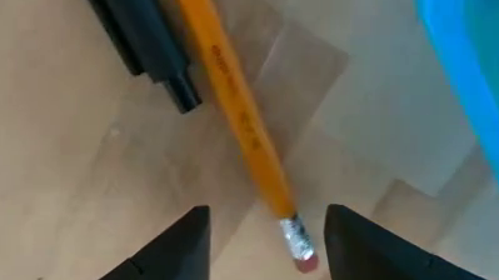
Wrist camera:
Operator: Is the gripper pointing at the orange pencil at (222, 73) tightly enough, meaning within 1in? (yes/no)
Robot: No.
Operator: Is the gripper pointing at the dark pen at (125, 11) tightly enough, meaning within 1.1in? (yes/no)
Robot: No.
